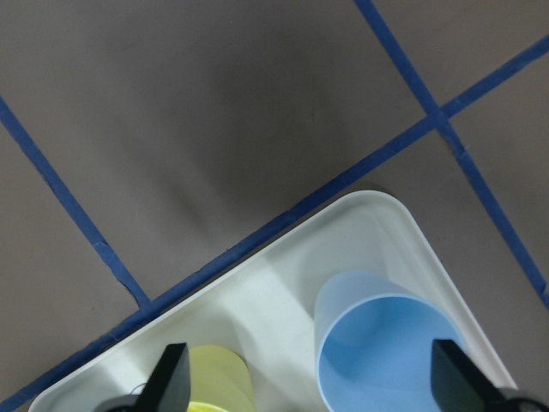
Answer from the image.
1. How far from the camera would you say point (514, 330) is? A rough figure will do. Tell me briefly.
It's 291 mm away.
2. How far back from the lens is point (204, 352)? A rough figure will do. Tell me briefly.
Estimated at 262 mm.
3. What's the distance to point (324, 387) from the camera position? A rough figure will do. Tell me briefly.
Roughly 206 mm from the viewpoint.
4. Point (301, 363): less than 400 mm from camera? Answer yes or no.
yes
